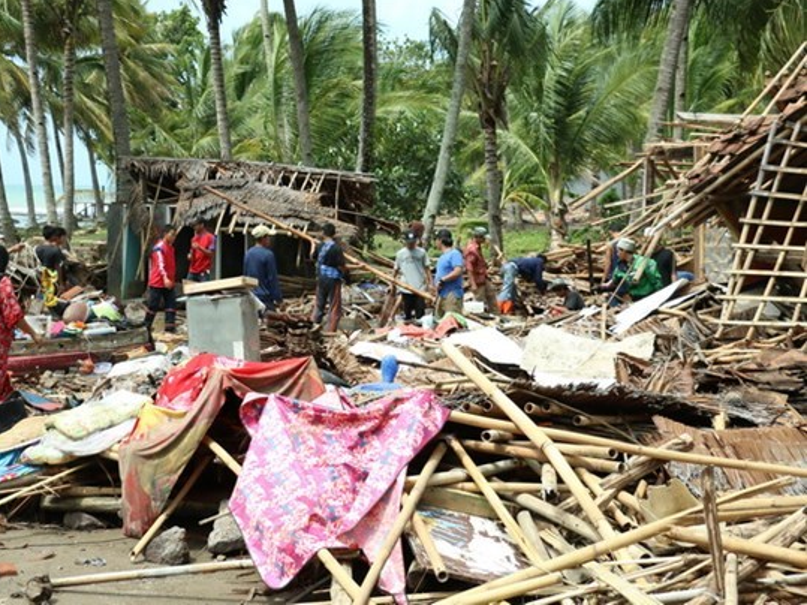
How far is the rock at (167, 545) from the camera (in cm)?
586.9
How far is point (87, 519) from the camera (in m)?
6.551
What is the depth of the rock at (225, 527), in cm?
584.0
